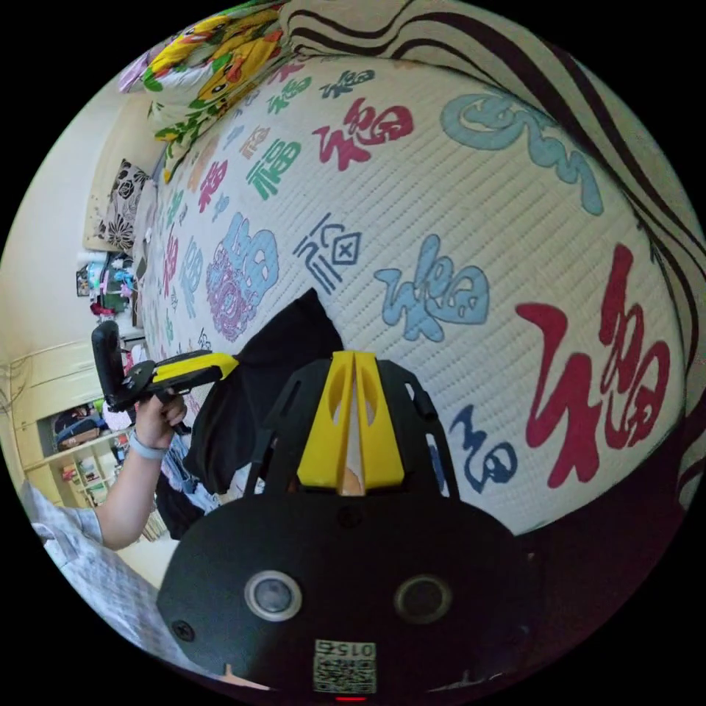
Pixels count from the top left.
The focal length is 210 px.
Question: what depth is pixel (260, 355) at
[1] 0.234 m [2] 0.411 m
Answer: [1] 0.234 m

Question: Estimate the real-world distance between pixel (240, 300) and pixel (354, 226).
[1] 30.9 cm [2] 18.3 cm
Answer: [2] 18.3 cm

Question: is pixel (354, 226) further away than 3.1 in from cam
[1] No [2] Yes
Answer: [2] Yes

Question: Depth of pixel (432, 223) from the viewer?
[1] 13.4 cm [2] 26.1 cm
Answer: [1] 13.4 cm

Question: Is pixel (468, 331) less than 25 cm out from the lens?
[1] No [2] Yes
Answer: [2] Yes

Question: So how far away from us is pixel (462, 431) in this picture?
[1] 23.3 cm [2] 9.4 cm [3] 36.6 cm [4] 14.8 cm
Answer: [4] 14.8 cm

